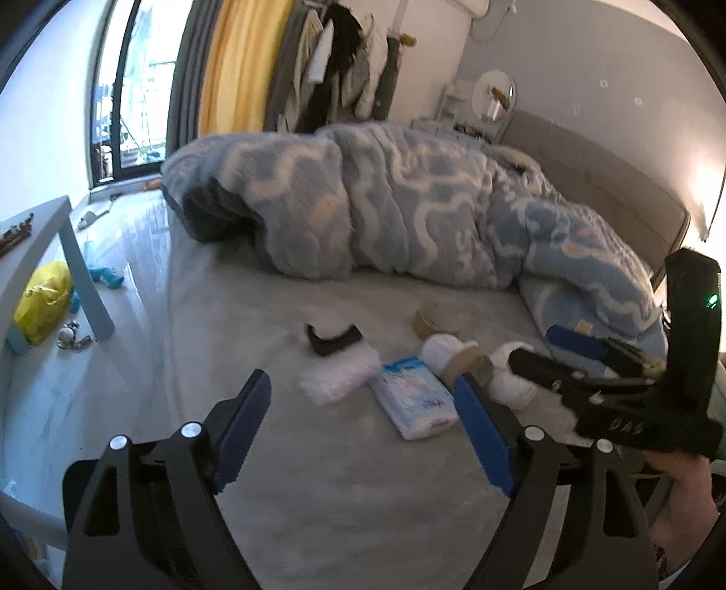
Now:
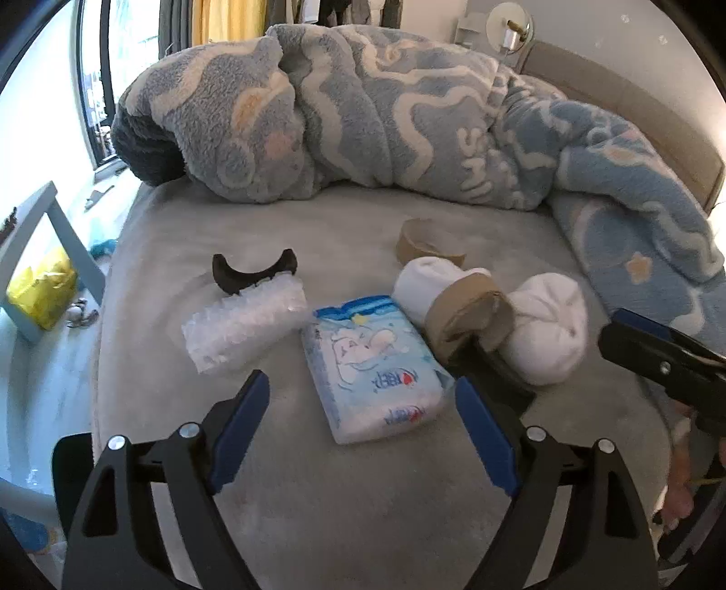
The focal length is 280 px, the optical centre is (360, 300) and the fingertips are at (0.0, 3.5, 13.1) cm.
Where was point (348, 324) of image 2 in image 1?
[399, 374]
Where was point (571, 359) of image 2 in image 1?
[528, 393]
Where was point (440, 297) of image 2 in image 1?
[452, 360]
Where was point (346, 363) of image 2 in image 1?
[406, 396]
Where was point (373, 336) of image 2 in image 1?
[415, 381]
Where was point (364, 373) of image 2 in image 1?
[417, 401]
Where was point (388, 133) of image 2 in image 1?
[409, 236]
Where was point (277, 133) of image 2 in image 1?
[336, 231]
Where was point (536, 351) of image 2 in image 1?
[505, 388]
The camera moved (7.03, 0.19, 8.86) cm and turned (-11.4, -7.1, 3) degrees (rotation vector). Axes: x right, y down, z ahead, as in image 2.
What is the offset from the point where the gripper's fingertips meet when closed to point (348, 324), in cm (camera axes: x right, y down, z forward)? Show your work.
Match in image 1: (399, 374)
Lens distortion: small
Without the rotation = (399, 374) rotated by (11.4, 7.1, -3) degrees = (436, 315)
Disparity in x = 436 - 348 = 88 px
Pixels from centre = 436 - 360 = 76 px
Depth = (focal length * move right - pixels from centre * move ahead) / disparity = (280 * 7.03 - 76 * 8.86) / 88 = (1968.4 - 673.36) / 88 = 1295.04 / 88 = 14.7 cm
Right of the camera = (x - centre x) * depth / focal length = (348 - 360) * 14.7 / 280 = -0.6 cm
Down from the camera = (y - centre y) * depth / focal length = (324 - 300) * 14.7 / 280 = 1.3 cm
Offset = (right, down, depth) - fingertips = (-0.6, 1.3, 14.7) - (0.0, 3.5, 13.1) = (-0.6, -2.2, 1.6) cm
Between the fingers? no
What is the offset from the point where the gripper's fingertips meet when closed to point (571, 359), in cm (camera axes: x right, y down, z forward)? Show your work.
Match in image 1: (528, 393)
Lens distortion: too large to triangulate
Estimated depth: about 12.4 cm
Right of the camera: about 12.2 cm
Down from the camera: about 3.4 cm
Offset = (right, down, depth) - fingertips = (12.2, 3.4, 12.4) - (0.0, 3.5, 13.1) = (12.2, -0.1, -0.7) cm
Between the fingers? no
